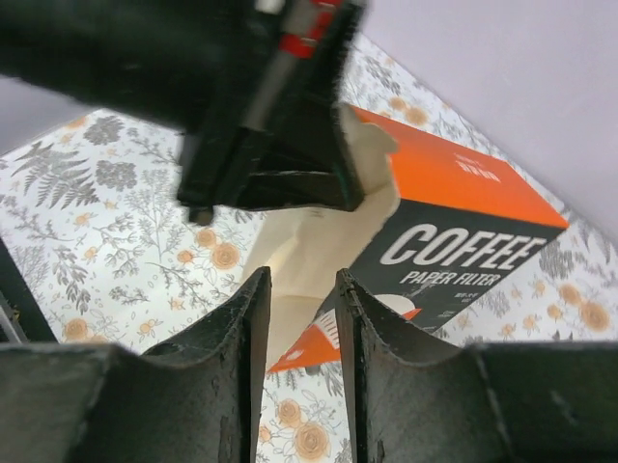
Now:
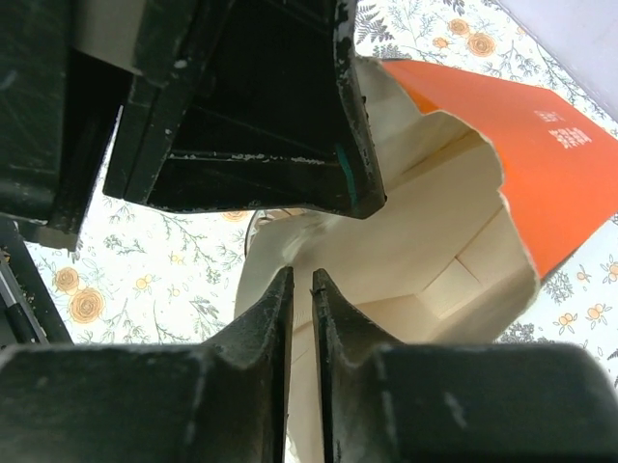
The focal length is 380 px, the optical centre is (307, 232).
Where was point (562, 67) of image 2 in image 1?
[479, 131]
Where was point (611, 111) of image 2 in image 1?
[520, 163]
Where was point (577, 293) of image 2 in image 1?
[513, 308]
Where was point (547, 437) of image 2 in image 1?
on the gripper
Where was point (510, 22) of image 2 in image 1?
[436, 99]
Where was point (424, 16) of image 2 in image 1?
[369, 96]
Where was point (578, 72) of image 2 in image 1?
[492, 135]
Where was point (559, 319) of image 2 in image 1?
[502, 331]
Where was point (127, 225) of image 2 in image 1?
[130, 277]
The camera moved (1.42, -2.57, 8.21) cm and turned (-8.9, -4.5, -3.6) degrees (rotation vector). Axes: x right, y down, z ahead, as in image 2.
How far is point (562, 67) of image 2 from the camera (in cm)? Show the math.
Same point in image 1: (479, 131)
Lens distortion: small
With the camera's turn undone = (479, 131) rotated by (8.9, 4.5, 3.6) degrees = (536, 72)
Shift in x = 536 - 562 = -26 px
Pixels from centre = 536 - 307 = 229 px
Depth = (focal length * move right - pixels from centre * move ahead) / shift = (380 * 1.42 - 229 * 8.21) / (-26) = (539.6 - 1880.09) / (-26) = -1340.49 / (-26) = 51.6 cm
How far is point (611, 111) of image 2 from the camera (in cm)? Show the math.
Same point in image 1: (520, 163)
Lens distortion: small
With the camera's turn undone = (520, 163) rotated by (8.9, 4.5, 3.6) degrees = (577, 111)
Shift in x = 577 - 611 = -34 px
Pixels from centre = 577 - 307 = 270 px
Depth = (focal length * move right - pixels from centre * move ahead) / shift = (380 * 1.42 - 270 * 8.21) / (-34) = (539.6 - 2216.7) / (-34) = -1677.1 / (-34) = 49.3 cm
